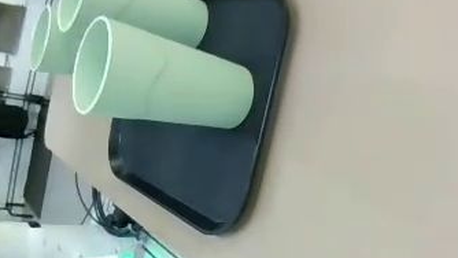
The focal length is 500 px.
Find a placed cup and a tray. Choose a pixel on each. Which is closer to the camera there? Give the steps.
Placed cup: pixel (132, 74), depth: about 39.7 cm
Tray: pixel (199, 170), depth: about 54.6 cm
Depths: 39.7 < 54.6
Closer to the camera: placed cup
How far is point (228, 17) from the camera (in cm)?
52.8
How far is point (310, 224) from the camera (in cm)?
40.4
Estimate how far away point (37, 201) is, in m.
4.201
